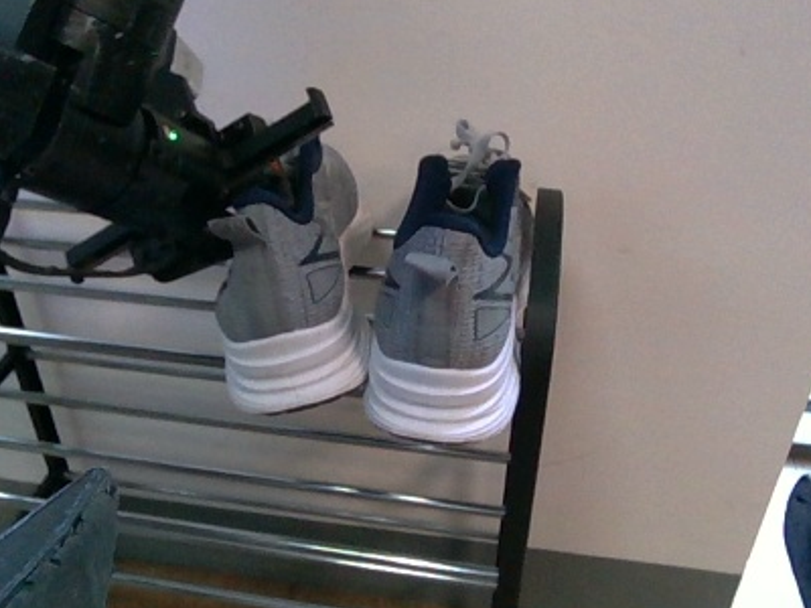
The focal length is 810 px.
Give the distance from the end effector fingertips to the rack at (520, 487). (in inches) Answer in JSON.
Answer: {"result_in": 16.6}
